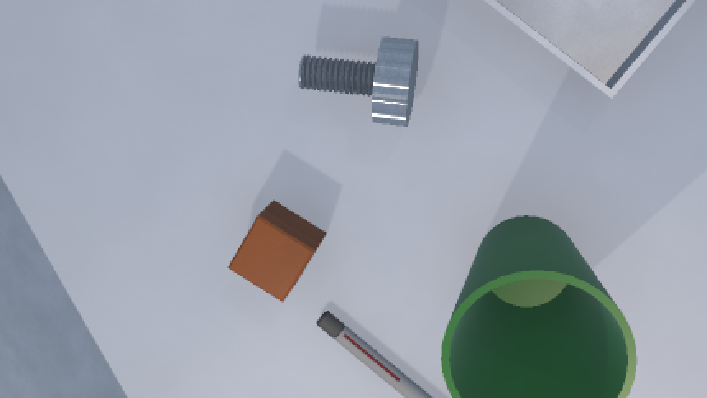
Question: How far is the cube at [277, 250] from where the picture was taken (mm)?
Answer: Around 392mm.

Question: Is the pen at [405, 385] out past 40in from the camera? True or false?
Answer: False.

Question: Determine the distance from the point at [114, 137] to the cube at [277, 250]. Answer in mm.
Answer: Around 108mm.

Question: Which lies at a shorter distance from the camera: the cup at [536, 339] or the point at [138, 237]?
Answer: The cup at [536, 339].

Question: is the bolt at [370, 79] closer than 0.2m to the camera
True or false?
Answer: False.

